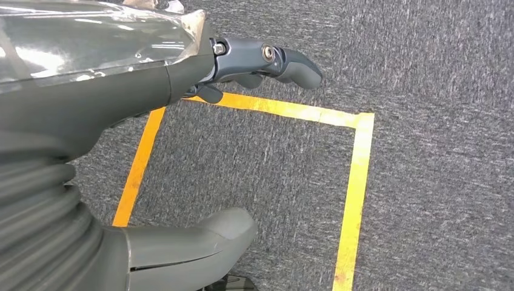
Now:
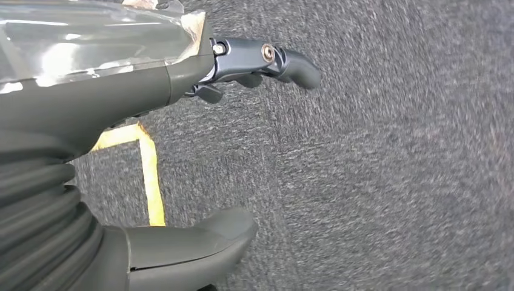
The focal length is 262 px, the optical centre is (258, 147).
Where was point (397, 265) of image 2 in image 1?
out of view
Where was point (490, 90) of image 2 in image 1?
out of view
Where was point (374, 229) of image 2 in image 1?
out of view
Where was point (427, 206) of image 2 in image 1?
out of view
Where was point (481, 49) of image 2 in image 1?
out of view
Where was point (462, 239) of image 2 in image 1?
out of view
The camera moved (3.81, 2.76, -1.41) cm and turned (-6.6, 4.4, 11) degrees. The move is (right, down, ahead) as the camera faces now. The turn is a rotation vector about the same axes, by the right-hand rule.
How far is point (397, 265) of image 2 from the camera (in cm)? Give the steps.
In image 1: out of view, so can't triangulate
Depth ≈ 38.4 cm
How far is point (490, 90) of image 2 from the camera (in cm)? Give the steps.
In image 1: out of view, so can't triangulate
Depth ≈ 42.4 cm
